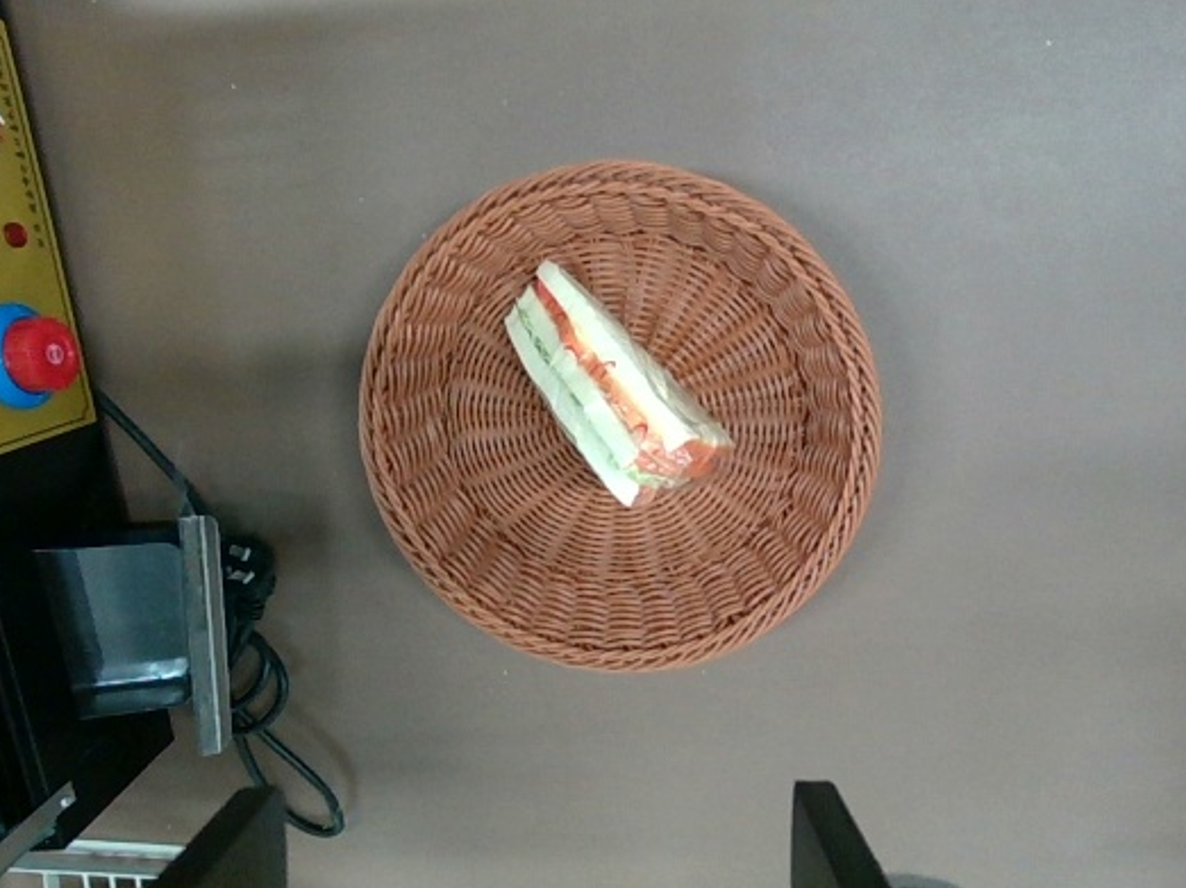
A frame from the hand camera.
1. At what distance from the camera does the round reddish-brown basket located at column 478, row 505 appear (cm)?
54.7 cm
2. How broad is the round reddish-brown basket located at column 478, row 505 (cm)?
29.1 cm
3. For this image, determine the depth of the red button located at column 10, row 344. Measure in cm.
47.6 cm
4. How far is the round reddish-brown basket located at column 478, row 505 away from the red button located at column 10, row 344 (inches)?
10.5 in
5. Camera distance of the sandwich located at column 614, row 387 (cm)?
43.8 cm
